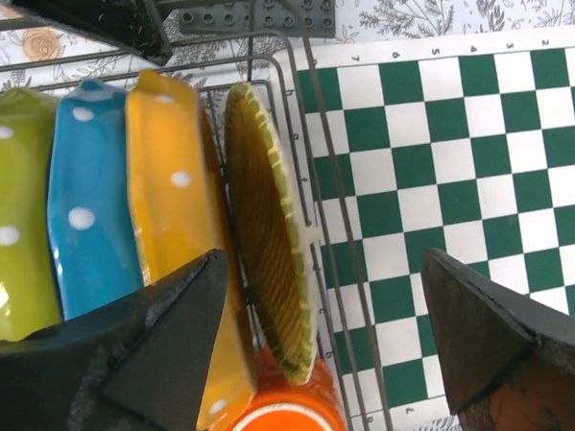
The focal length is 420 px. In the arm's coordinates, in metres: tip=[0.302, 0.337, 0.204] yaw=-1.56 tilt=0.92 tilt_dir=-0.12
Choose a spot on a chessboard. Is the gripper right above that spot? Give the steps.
Chessboard: at (481, 153)
Spot straight below the gripper: (314, 251)
Gap right in the picture ≈ 0.174 m
Gap up in the picture ≈ 0.073 m
Picture right, in the arm's axes = (cos(yaw), sin(yaw)) = (cos(-1.56), sin(-1.56)) = (0.011, -1.000)
Picture up, in the arm's axes = (-sin(yaw), cos(yaw)) = (1.000, 0.011)
Move = gap right × picture right + gap up × picture up = 0.174 × (0.011, -1.000) + 0.073 × (1.000, 0.011) = (0.075, -0.173) m
Goal = tip + move = (0.302, 0.337) + (0.075, -0.173) = (0.377, 0.164) m
Length of the move = √(0.075² + (-0.173)²) = 0.189 m
Lined up (within 0.02 m)? 0.189 ≥ 0.02, so no
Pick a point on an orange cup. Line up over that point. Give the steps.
Orange cup: at (289, 407)
Spot straight below the gripper: (314, 251)
Gap right in the picture ≈ -0.007 m
Gap up in the picture ≈ -0.093 m
Picture right, in the arm's axes = (cos(yaw), sin(yaw)) = (cos(-1.56), sin(-1.56)) = (0.011, -1.000)
Picture up, in the arm's axes = (-sin(yaw), cos(yaw)) = (1.000, 0.011)
Move = gap right × picture right + gap up × picture up = -0.007 × (0.011, -1.000) + (-0.093) × (1.000, 0.011) = (-0.093, 0.006) m
Goal = tip + move = (0.302, 0.337) + (-0.093, 0.006) = (0.209, 0.343) m
Length of the move = √((-0.093)² + 0.006²) = 0.093 m
Lined up before the move (within 0.02 m)? 0.093 ≥ 0.02, so no
